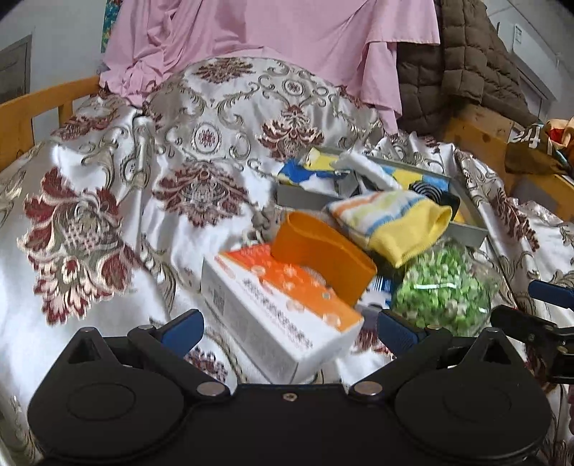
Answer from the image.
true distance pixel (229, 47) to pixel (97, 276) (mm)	956
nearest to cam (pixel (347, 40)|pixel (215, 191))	pixel (215, 191)
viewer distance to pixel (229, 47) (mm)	755
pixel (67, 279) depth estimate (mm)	152
